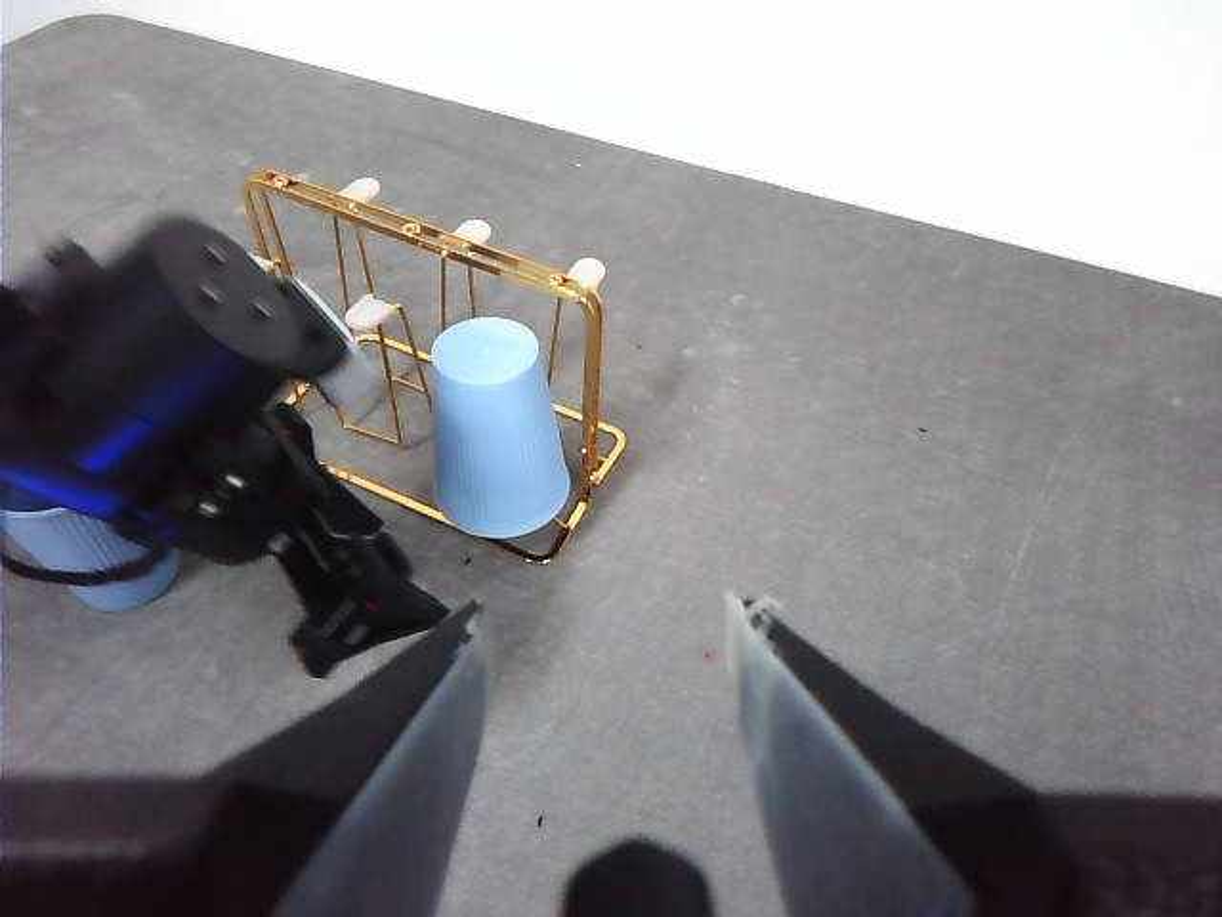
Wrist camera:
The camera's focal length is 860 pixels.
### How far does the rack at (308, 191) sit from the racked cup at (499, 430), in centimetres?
19.7cm

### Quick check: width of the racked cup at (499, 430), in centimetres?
6.8cm

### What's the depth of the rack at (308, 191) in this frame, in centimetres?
50.9cm

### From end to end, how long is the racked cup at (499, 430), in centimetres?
12.7cm

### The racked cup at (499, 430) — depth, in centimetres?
44.5cm

